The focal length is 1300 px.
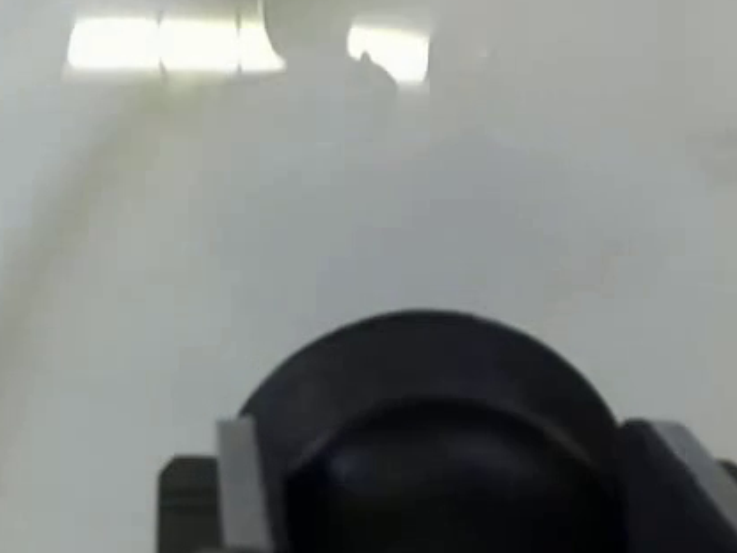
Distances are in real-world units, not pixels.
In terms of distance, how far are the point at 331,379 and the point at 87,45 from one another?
0.106 metres

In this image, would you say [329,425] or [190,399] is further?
[190,399]

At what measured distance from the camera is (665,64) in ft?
0.764

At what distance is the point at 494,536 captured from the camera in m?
0.153

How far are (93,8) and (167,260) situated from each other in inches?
1.90

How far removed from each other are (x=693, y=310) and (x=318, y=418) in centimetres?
10.4

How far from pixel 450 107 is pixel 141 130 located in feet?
0.184

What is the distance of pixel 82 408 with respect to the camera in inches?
9.56

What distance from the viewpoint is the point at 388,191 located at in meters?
0.236

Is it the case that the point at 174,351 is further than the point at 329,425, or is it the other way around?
the point at 174,351

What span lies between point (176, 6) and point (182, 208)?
0.120 feet

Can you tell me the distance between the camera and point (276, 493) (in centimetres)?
14.6

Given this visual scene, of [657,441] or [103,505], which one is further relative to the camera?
[103,505]

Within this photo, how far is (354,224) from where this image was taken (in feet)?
0.777

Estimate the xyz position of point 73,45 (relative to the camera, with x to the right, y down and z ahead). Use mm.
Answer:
(-55, -43, 239)

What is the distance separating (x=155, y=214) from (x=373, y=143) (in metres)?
0.042

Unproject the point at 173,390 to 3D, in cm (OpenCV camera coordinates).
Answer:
(-3.7, 2.1, 24.2)

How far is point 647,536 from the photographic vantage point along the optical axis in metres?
0.161

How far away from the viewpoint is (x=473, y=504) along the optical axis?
15.2 cm

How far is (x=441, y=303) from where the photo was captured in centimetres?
23.8

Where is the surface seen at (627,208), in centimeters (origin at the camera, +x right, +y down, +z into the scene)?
(4.5, -1.1, 23.6)
